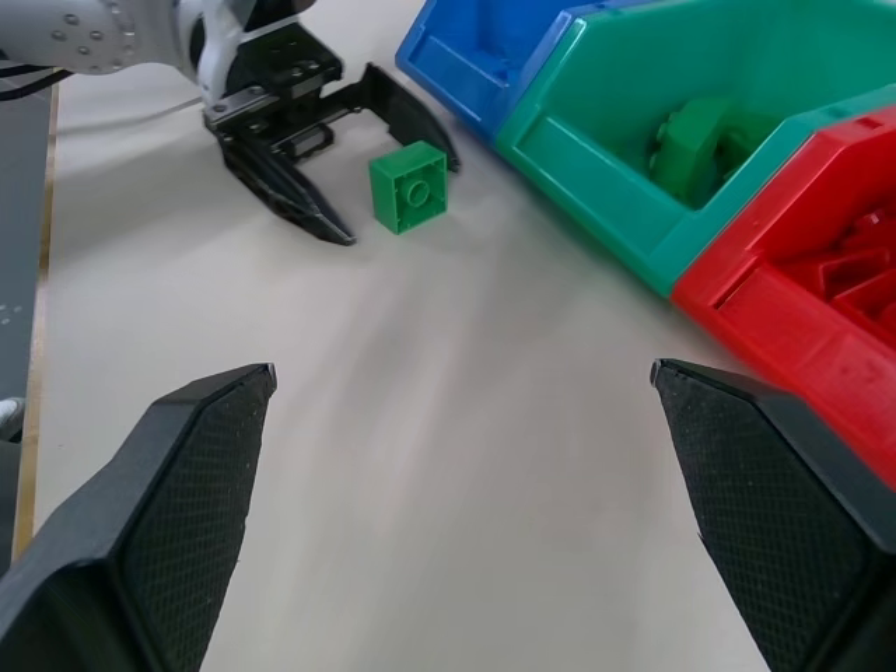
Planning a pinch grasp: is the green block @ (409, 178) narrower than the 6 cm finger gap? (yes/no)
Yes.

